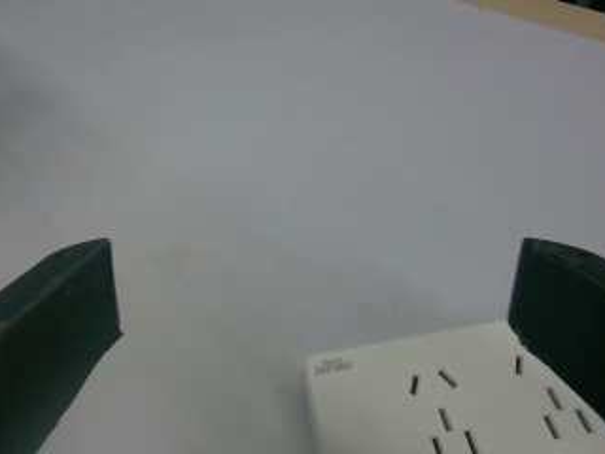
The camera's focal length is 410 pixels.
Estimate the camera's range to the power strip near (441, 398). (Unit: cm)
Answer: 16.6 centimeters
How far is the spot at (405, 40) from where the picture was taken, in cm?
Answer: 35.9 centimeters
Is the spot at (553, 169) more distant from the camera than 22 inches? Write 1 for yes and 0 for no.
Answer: 0
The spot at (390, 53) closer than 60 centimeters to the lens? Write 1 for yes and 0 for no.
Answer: 1
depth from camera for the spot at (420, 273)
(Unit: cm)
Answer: 22.7 centimeters
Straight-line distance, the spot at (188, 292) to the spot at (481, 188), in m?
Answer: 0.187 meters
